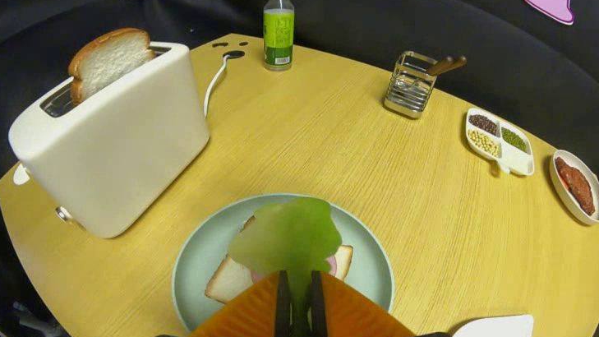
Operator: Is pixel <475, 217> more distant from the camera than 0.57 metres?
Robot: no
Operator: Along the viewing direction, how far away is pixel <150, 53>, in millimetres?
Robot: That's 215 millimetres.
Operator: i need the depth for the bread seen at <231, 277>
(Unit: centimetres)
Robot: Maybe 21.3 centimetres.
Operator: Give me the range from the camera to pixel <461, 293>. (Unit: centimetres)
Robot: Estimated at 22.6 centimetres.
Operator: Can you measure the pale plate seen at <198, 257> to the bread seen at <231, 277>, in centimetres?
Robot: Just about 4.1 centimetres.
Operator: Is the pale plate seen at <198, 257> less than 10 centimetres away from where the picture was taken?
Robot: no
